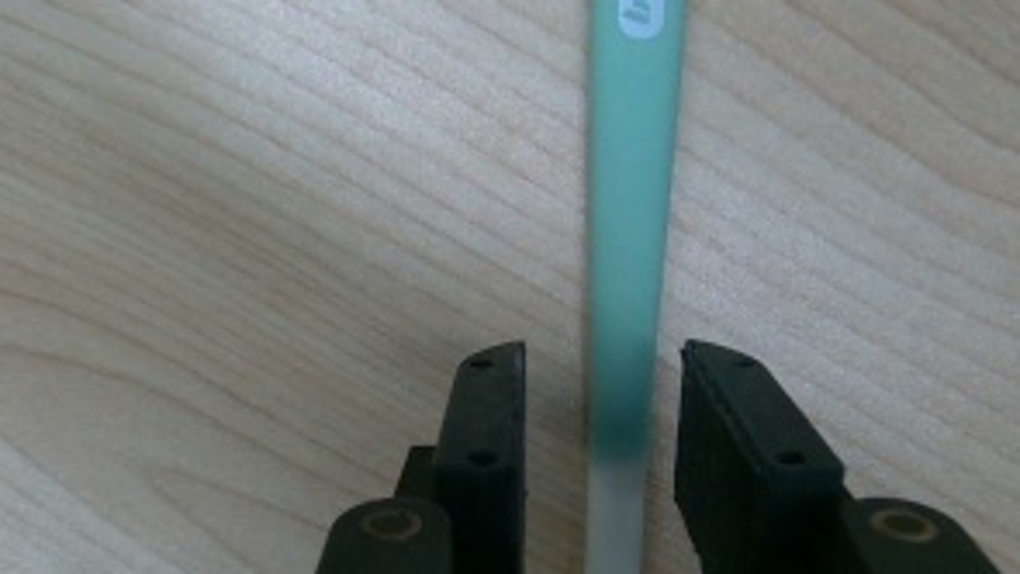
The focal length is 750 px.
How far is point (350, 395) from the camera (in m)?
0.12
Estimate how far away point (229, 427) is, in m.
0.12
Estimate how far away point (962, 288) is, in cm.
12.4
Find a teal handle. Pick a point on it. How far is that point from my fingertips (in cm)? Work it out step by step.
Where the fingertips would meet: at (601, 399), depth ≈ 11.2 cm
Teal handle: at (631, 191), depth ≈ 11.7 cm
Ahead = object depth − fingertip depth = 11.7 − 11.2 = 0.5 cm
Right of the fingertips ≈ 0.5 cm
Down from the fingertips ≈ -3.2 cm
Distance = √(ahead² + right² + down²) = √(0.5² + 0.5² + (-3.2)²) = 3.3 cm
